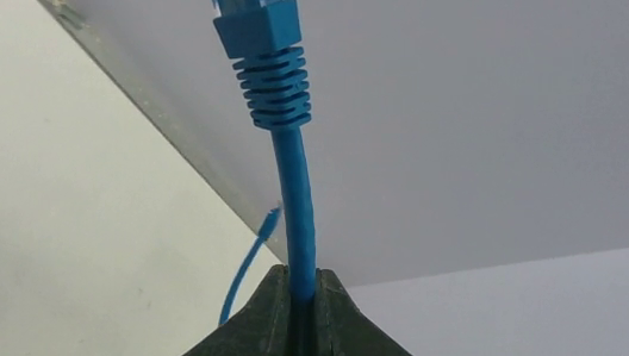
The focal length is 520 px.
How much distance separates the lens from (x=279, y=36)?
3.51 inches

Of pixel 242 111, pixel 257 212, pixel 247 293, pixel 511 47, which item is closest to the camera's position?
pixel 511 47

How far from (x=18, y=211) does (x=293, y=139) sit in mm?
396

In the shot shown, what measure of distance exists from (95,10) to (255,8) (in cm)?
51.8

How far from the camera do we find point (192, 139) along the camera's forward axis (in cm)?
63.2

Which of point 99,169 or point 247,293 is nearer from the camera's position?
point 99,169

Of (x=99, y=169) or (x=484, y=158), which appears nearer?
(x=99, y=169)

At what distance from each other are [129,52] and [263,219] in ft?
0.914

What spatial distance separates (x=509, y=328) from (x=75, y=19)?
0.599 m

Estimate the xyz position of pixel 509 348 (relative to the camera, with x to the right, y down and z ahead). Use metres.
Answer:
(0.234, 0.205, 0.609)

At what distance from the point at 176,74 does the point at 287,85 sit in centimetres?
51.5

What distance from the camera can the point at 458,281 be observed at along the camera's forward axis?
709 millimetres

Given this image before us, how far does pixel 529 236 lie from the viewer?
0.639m

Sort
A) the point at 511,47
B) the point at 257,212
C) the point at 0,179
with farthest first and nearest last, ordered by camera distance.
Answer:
the point at 257,212
the point at 511,47
the point at 0,179

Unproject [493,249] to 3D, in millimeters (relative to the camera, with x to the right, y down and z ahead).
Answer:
(234, 94, 672)

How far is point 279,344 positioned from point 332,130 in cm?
50.5

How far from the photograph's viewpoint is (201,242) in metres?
0.597

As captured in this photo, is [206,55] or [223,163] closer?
[206,55]

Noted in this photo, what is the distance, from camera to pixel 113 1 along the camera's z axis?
526 millimetres

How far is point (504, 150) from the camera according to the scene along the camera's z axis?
550 millimetres

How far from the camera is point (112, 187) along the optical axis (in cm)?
50.6

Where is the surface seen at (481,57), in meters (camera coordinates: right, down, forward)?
(0.152, -0.109, 0.477)

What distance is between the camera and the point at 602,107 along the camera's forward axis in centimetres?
48.8
